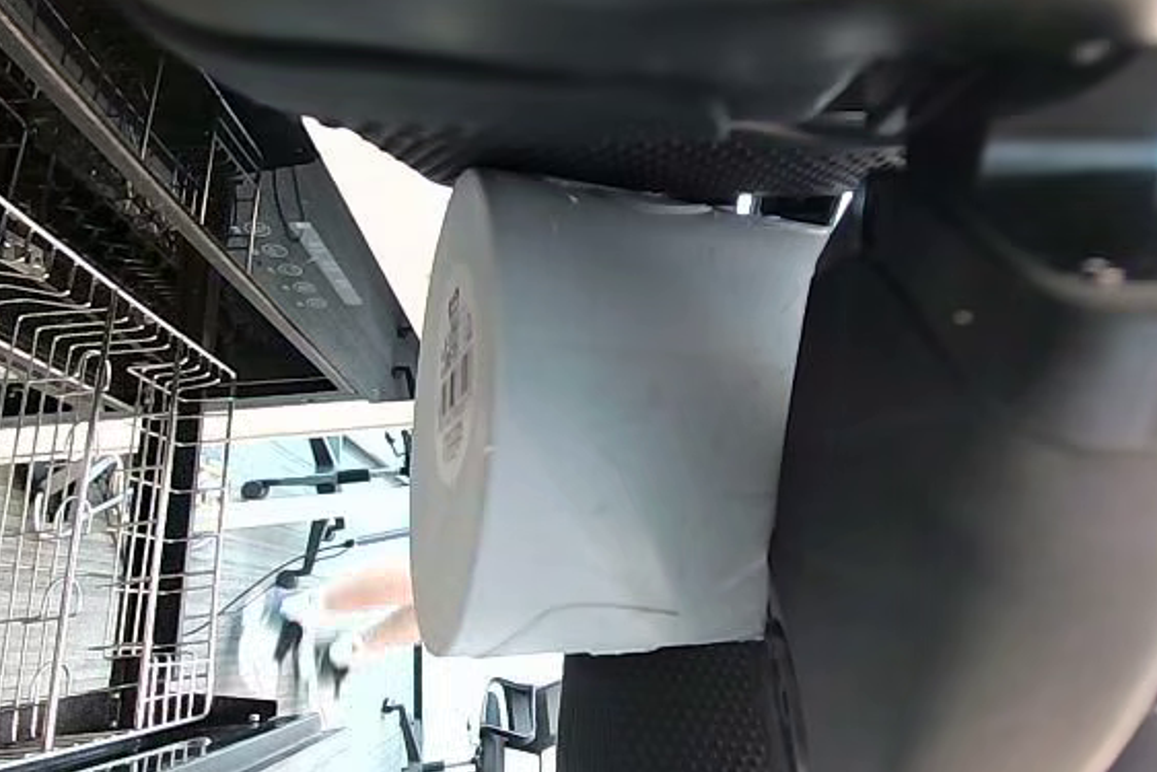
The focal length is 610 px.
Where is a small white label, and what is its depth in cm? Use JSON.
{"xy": [458, 377], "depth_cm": 7.9}
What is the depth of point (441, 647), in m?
0.074
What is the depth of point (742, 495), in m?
0.075
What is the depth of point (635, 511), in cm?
7.2
